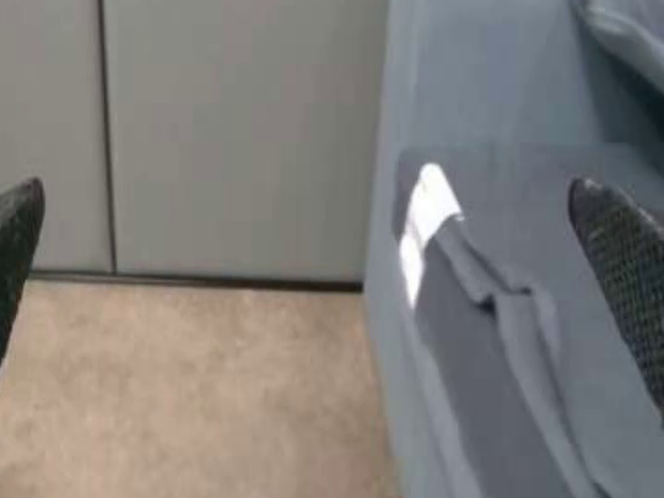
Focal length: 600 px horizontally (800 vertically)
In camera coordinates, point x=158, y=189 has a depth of 34.5 inches.
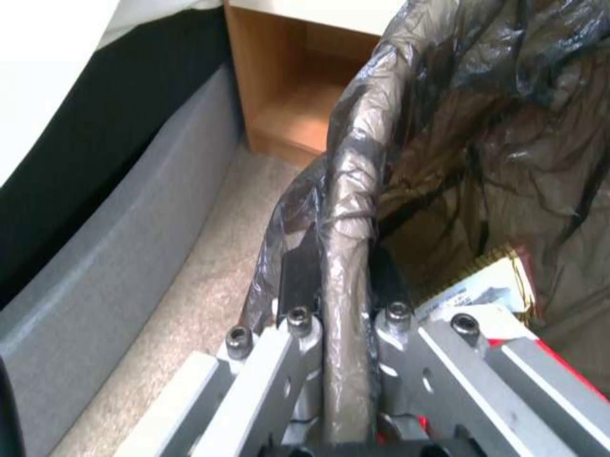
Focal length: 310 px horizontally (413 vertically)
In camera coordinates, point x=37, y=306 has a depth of 16.5 inches.
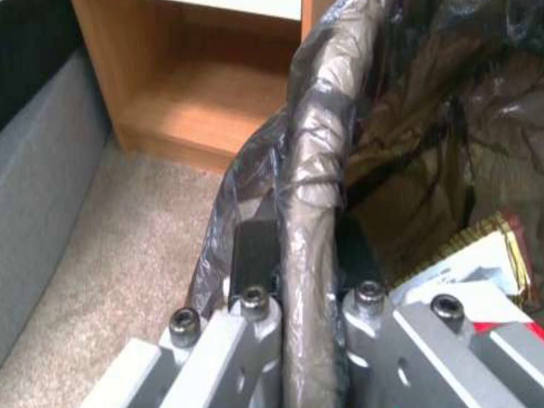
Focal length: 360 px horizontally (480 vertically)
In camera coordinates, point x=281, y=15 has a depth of 17.4 inches.
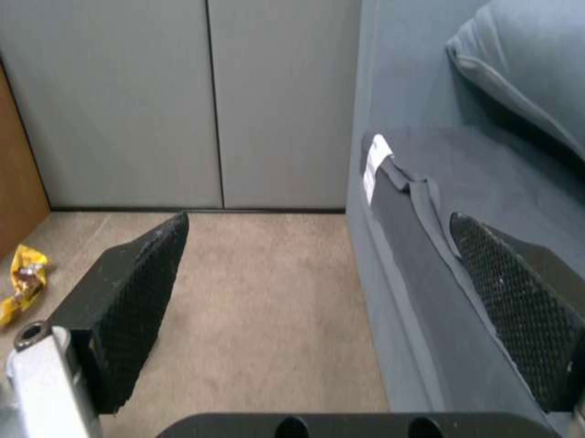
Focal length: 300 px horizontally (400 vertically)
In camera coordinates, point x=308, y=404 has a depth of 19.8 inches.
